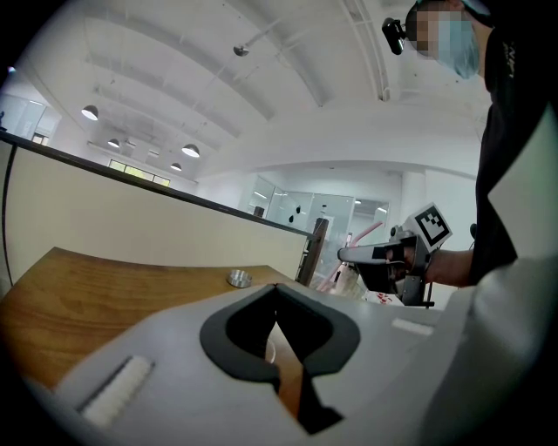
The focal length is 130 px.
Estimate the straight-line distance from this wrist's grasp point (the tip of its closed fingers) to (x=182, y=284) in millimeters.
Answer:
417

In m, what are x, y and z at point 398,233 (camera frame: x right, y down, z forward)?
(0.222, 0.024, 0.189)

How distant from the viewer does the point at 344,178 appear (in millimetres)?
3623

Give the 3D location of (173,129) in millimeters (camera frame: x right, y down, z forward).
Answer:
(-3390, -3014, 3135)

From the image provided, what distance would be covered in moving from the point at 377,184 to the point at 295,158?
8.418ft

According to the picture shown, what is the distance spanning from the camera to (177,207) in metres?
0.42

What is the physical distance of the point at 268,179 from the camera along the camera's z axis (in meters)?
4.43

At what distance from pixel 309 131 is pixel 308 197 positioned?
2.40 m

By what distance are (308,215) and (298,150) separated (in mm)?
2365

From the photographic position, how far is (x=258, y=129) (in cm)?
345.6

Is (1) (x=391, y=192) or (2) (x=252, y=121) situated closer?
(1) (x=391, y=192)

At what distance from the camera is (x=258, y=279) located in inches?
23.31

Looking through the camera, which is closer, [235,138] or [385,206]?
[385,206]

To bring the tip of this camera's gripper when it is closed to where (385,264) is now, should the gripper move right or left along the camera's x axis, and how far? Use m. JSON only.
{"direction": "right", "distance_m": 0.165}

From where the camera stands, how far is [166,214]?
1.269 ft

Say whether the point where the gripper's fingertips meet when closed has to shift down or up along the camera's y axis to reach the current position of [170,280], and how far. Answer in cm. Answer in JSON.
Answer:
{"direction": "down", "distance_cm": 13.9}

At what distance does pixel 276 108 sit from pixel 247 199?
2.56 metres

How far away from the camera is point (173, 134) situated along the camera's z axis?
3338 millimetres

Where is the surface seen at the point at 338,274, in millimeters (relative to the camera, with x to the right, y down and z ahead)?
(2117, 1868, 4092)

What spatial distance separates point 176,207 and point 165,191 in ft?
0.24

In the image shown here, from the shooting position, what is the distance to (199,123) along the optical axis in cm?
310.8

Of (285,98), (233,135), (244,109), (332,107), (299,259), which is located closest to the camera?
(299,259)

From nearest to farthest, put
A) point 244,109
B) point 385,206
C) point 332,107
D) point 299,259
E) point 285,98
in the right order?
point 299,259 < point 332,107 < point 285,98 < point 244,109 < point 385,206

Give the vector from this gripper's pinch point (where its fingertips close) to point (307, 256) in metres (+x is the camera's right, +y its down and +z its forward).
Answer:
(0.397, 0.428, 1.591)

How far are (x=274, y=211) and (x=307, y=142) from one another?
9.298 ft

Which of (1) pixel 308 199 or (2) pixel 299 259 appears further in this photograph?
(1) pixel 308 199

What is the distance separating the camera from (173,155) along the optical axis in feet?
13.71
